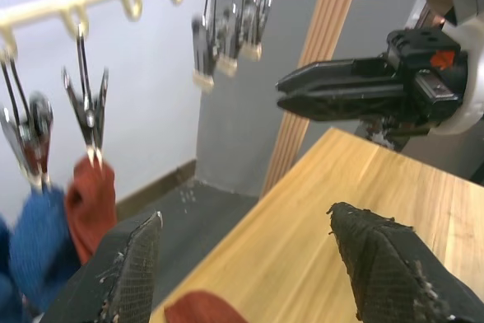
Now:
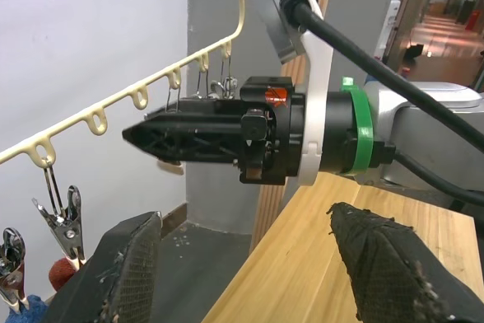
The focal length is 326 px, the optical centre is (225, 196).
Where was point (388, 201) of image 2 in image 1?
[405, 166]
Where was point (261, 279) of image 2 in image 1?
[270, 223]
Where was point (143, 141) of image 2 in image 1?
moved
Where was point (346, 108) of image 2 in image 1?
moved
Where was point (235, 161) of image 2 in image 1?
moved
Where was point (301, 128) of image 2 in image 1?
moved
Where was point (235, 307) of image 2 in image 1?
[242, 245]
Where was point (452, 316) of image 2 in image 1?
on the gripper
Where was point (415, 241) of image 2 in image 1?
on the gripper
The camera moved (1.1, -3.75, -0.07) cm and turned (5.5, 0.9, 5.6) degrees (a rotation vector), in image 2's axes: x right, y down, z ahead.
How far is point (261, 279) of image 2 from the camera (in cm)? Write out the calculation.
In image 1: (270, 223)
Lens distortion: small
Without the rotation = (270, 223) rotated by (-5.5, -0.9, -5.6) degrees = (269, 250)
Shift in y = 250 - 279 = -29 px
Pixels from centre = 250 - 196 = 54 px
Depth = (focal length * move down - pixels from centre * move ahead) / shift = (326 * (-3.75) - 54 * (-0.07)) / (-29) = (-1222.5 - (-3.78)) / (-29) = -1218.72 / (-29) = 42.0 cm
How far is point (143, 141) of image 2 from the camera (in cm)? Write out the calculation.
In image 1: it moved, so can't triangulate
Depth by eye ~ 17.3 cm
